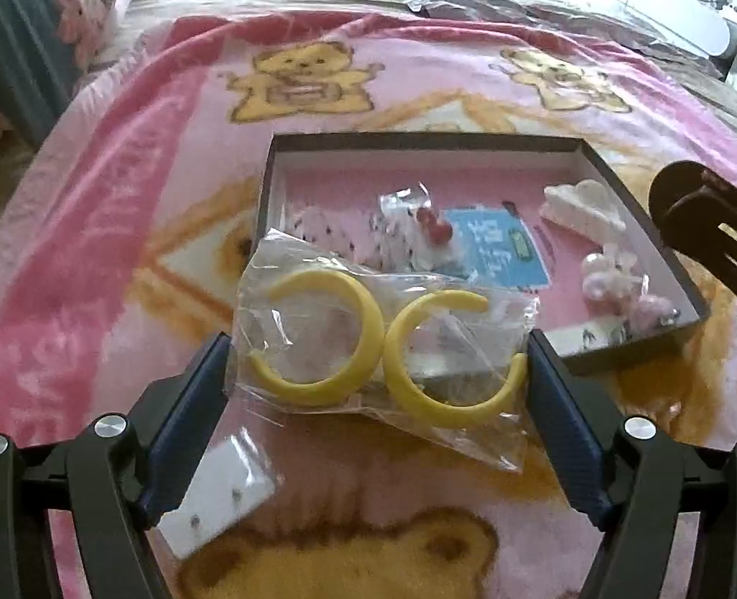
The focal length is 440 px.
Q1. From this vantage point, how far off is the white earring card at (223, 495)?
A1. approximately 8 inches

Q2. Can you estimate how far the bear-pattern blanket at (87, 272) is from the white earring card at (223, 495)?
A2. approximately 8 inches

Q3. The dark tray at (446, 141) or the blue card at (493, 251), farther from camera?
A3. the dark tray

Q4. does the brown clip at (705, 215) sit further than 11 inches away from the lens
A4. no

Q5. Am I right that the spot at (328, 311) is closer to the camera than the bear-pattern blanket at (87, 272), or not?
A5. yes

Q6. Determine the distance from the dark tray at (446, 141) to the brown clip at (705, 215).
A6. approximately 11 inches

